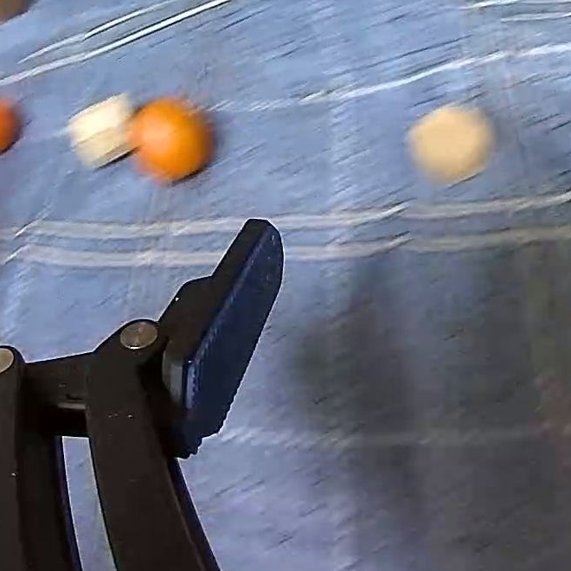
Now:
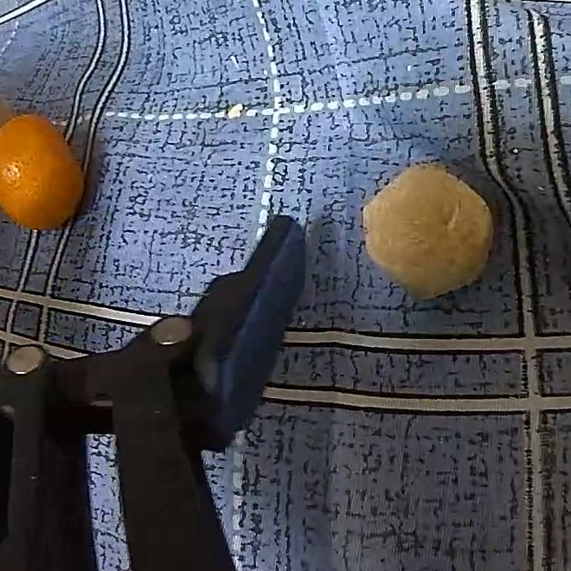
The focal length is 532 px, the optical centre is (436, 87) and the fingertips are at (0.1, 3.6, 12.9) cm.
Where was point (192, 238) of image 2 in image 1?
[291, 172]
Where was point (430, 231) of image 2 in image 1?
[456, 138]
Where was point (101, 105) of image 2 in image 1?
[210, 100]
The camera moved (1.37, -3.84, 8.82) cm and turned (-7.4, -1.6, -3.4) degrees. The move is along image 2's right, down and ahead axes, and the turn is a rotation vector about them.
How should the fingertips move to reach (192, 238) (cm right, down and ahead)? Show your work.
Match in image 1: (291, 172)
Lens distortion: too large to triangulate
Estimated depth ≈ 13.4 cm
Right of the camera ≈ -6.9 cm
Down from the camera ≈ 4.2 cm
From the fingertips = (right, down, depth) - fingertips = (-6.9, 4.2, 13.4) - (0.1, 3.6, 12.9) = (-7.0, 0.6, 0.5) cm
If I closed now, would that point be between the fingertips? no
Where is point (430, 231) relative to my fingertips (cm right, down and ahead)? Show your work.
Match in image 1: (456, 138)
Lens distortion: small
With the camera's turn undone = (456, 138) rotated by (7.4, 1.6, 3.4) degrees = (470, 71)
Shift in y = 71 - 231 = -160 px
Pixels from centre = 71 - 87 = -16 px
Depth = (focal length * move down - pixels from centre * move ahead) / shift = (532 * (-3.84) - (-16) * 8.82) / (-160) = (-2042.88 - (-141.12)) / (-160) = -1901.76 / (-160) = 11.9 cm
Right of the camera = (x - centre x) * depth / focal length = (430 - 436) * 11.9 / 532 = -0.1 cm
Down from the camera = (y - centre y) * depth / focal length = (231 - 87) * 11.9 / 532 = 3.2 cm
From the fingertips = (right, down, depth) - fingertips = (-0.1, 3.2, 11.9) - (0.1, 3.6, 12.9) = (-0.2, -0.4, -1.0) cm
If I closed now, would that point be between the fingertips? yes
